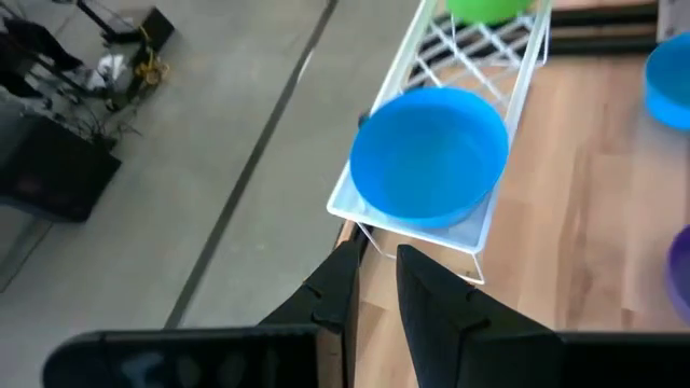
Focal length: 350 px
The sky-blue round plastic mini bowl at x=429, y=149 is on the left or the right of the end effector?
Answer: right
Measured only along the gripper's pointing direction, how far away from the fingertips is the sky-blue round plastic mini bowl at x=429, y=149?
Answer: 7 inches
